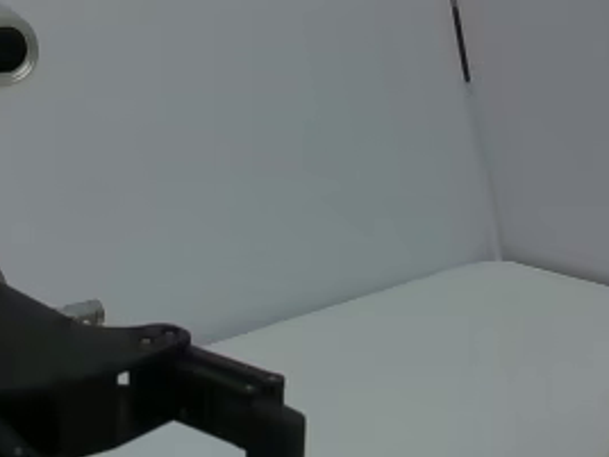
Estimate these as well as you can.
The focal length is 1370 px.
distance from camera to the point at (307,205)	96.8 centimeters
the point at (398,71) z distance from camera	97.8 centimeters
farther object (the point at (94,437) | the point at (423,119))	the point at (423,119)
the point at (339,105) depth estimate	96.5 centimeters
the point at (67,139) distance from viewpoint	89.3 centimeters
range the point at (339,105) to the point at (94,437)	59.0 centimeters
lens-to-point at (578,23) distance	86.5 centimeters
